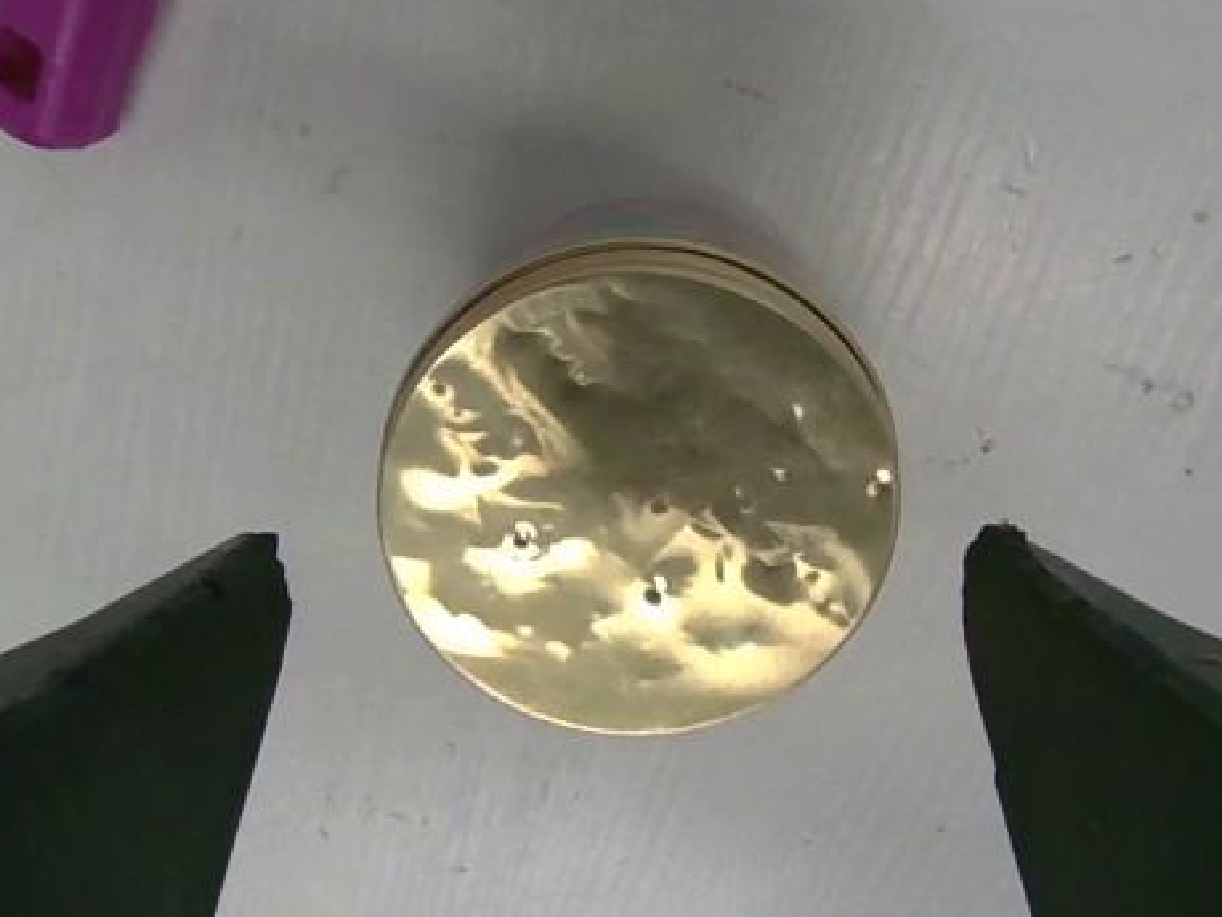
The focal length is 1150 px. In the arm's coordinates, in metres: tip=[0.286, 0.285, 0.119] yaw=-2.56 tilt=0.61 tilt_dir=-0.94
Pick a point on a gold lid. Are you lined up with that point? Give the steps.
Gold lid: pixel (641, 431)
Going straight down, the gripper lands at: (630, 479)
Error right in the image ≈ 0.001 m
Error up in the image ≈ 0.007 m
Image right, in the arm's axes = (cos(yaw), sin(yaw)) = (cos(-2.56), sin(-2.56)) = (-0.836, -0.549)
Image up, in the arm's axes = (-sin(yaw), cos(yaw)) = (0.549, -0.836)
Move = error right × image right + error up × image up = 0.001 × (-0.836, -0.549) + 0.007 × (0.549, -0.836) = (0.003, -0.006) m
Goal = tip + move = (0.286, 0.285) + (0.003, -0.006) = (0.289, 0.279) m
Length of the move = √(0.003² + (-0.006)²) = 0.007 m
Lined up (within 0.02 m)? 0.007 < 0.02, so yes
